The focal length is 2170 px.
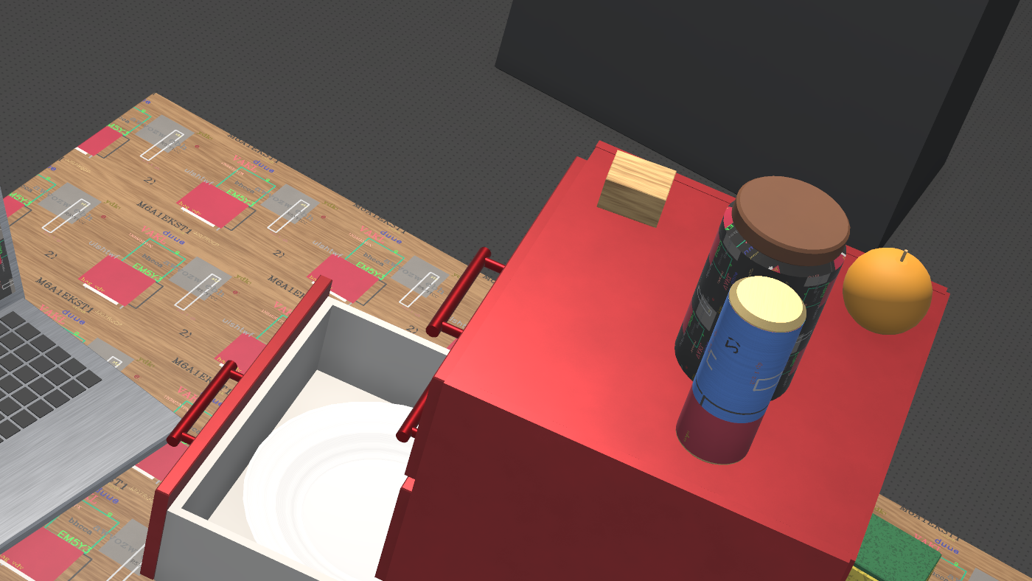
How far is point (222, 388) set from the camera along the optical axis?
1.928 meters

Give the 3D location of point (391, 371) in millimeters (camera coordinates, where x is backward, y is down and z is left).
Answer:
(-1926, 72, 110)

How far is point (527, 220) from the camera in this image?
10.822ft

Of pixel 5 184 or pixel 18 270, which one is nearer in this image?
pixel 18 270

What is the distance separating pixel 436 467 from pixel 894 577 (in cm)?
54.4

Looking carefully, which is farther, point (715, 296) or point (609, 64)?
point (609, 64)

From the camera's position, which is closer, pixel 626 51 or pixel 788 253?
pixel 788 253

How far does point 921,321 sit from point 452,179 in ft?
5.678

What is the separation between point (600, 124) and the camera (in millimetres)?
3530

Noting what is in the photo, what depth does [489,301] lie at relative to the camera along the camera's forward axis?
1576mm

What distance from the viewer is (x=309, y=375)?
1.936m

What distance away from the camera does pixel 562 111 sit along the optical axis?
353.3 centimetres

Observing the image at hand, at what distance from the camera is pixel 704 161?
346.9 cm

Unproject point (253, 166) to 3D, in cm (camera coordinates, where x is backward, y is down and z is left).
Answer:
(-217.3, -12.5, 26.4)

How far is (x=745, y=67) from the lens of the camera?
3.343 meters

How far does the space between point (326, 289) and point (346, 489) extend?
0.584 feet

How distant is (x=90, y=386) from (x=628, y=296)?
534mm
